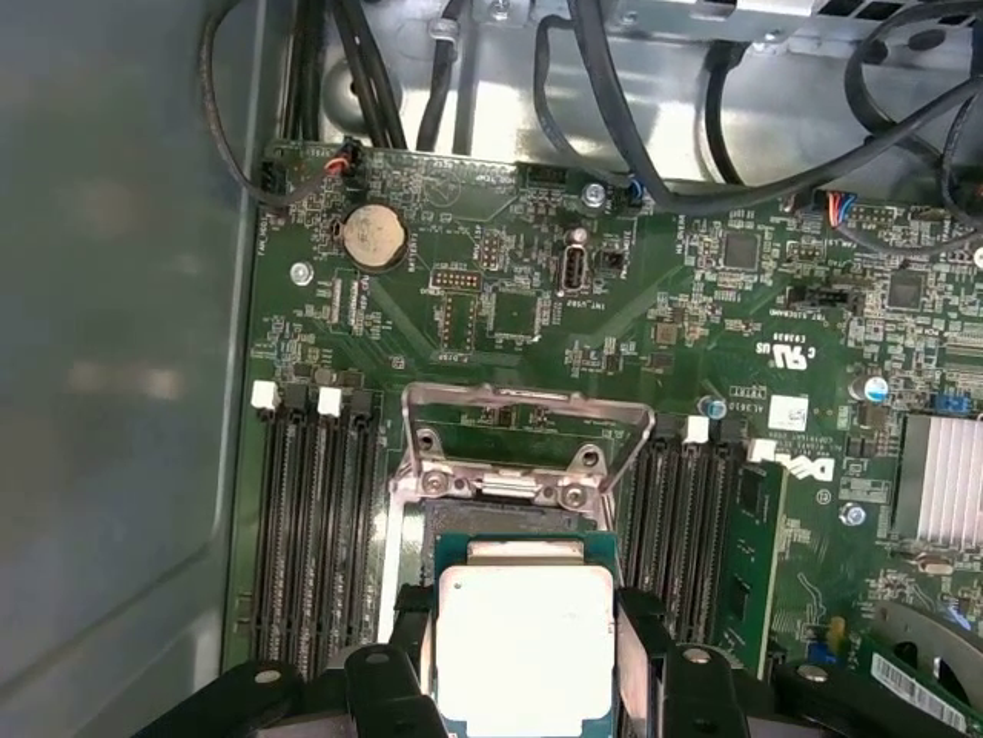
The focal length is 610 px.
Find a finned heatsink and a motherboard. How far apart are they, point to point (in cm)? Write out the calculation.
Finned heatsink: pixel (939, 483), depth ≈ 19.7 cm
Motherboard: pixel (506, 308), depth ≈ 20.6 cm
Difference in the image plane ≈ 15.4 cm
Depth difference = 20.6 - 19.7 = 0.9 cm
Straight-line distance = √(difference in the image plane² + depth difference²) = √(15.4² + 0.9²) = 15.4 cm
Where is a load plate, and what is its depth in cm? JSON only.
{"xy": [530, 438], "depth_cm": 20.8}
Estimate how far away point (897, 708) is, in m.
0.092
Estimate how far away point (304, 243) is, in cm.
20.5
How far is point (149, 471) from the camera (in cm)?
15.6
